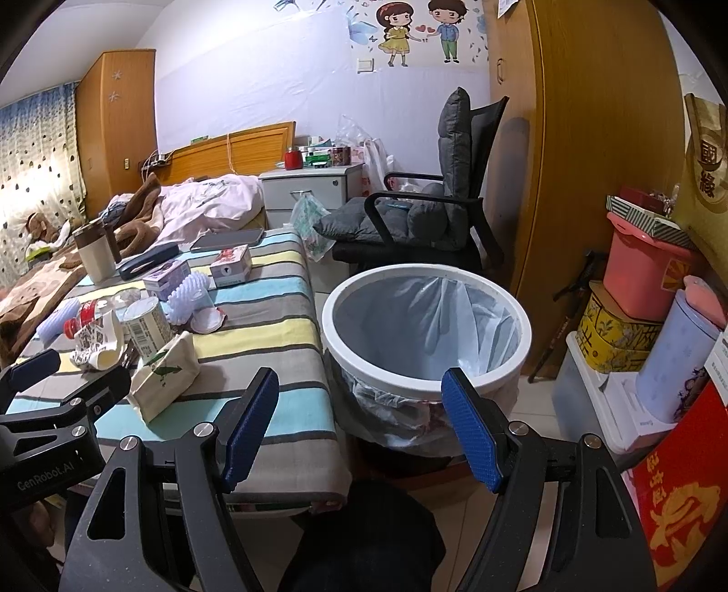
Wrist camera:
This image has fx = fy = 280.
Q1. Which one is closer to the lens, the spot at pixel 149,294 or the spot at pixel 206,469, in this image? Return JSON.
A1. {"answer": "spot at pixel 206,469"}

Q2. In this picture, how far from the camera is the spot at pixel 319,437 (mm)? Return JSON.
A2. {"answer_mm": 185}

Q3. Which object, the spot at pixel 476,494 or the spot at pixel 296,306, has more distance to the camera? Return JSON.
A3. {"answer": "spot at pixel 476,494"}

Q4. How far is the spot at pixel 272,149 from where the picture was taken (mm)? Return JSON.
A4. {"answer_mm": 1353}

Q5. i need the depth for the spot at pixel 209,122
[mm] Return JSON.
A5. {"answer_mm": 1452}

